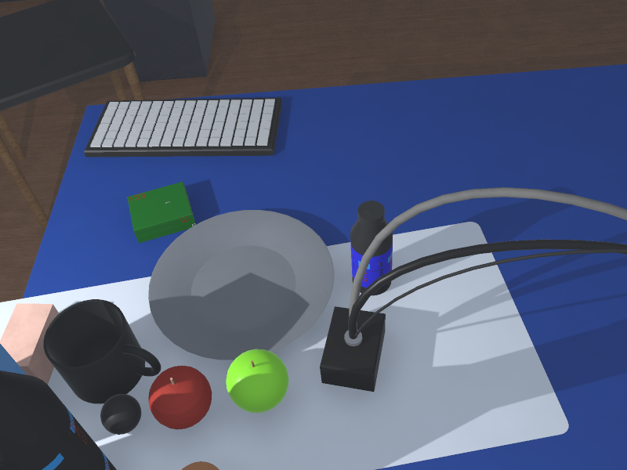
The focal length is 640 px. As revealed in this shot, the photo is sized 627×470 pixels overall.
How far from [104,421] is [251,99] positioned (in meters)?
0.582

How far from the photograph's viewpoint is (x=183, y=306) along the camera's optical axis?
802 mm

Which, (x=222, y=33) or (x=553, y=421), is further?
(x=222, y=33)

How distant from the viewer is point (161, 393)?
66.8 centimetres

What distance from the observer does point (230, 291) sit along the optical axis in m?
0.817

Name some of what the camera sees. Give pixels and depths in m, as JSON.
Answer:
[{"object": "box", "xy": [161, 212], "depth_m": 0.886}, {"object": "bottle", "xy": [363, 239], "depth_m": 0.731}, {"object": "ball", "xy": [121, 413], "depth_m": 0.678}, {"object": "plate", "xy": [241, 284], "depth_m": 0.823}]

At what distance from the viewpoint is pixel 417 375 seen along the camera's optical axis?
724 millimetres

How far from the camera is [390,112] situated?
1.034 m

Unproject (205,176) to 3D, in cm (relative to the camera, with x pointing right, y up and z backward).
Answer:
(-16.3, 8.8, -96.7)

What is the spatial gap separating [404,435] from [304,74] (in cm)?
183.2

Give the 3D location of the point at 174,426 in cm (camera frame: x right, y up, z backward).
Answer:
(-14.6, -20.1, -67.3)

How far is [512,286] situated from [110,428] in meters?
0.497

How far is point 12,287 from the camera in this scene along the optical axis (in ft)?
5.818

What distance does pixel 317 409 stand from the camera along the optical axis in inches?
27.83

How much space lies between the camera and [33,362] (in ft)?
2.366

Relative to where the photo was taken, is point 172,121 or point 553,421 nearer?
point 553,421

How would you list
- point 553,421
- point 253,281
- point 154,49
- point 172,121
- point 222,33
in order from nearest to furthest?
point 553,421 → point 253,281 → point 172,121 → point 154,49 → point 222,33

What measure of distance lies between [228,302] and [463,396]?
30.5cm
